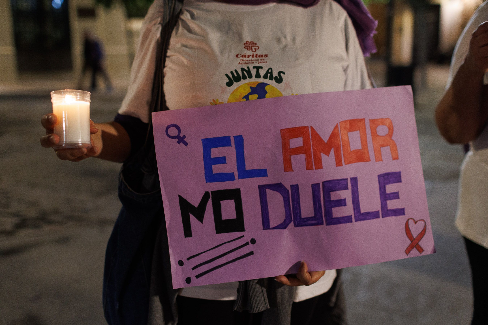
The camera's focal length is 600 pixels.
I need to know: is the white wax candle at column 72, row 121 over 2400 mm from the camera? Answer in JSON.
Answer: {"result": false}
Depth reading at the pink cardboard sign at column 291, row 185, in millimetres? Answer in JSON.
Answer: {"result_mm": 1066}
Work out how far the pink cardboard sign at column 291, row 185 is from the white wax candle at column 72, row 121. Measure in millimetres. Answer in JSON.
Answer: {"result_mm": 389}
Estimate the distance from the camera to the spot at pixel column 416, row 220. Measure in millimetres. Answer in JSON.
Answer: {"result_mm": 1106}
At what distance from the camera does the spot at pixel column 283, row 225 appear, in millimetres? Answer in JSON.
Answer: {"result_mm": 1063}
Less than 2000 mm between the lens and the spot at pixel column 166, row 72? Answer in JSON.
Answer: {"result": true}
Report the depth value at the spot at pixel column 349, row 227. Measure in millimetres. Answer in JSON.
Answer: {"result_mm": 1077}
